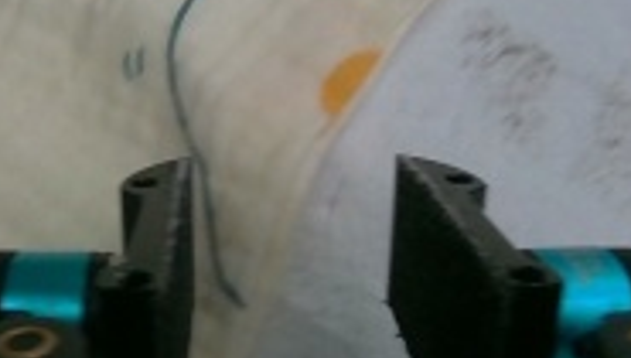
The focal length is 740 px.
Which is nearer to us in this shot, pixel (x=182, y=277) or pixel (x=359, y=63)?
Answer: pixel (x=182, y=277)
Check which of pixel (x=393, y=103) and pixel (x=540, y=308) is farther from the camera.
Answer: pixel (x=393, y=103)
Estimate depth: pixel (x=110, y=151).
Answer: roughly 4.9 inches
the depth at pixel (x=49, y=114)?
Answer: roughly 4.9 inches
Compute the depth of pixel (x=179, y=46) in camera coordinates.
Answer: roughly 5.3 inches
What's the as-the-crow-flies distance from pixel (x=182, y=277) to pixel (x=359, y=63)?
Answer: roughly 2.7 inches
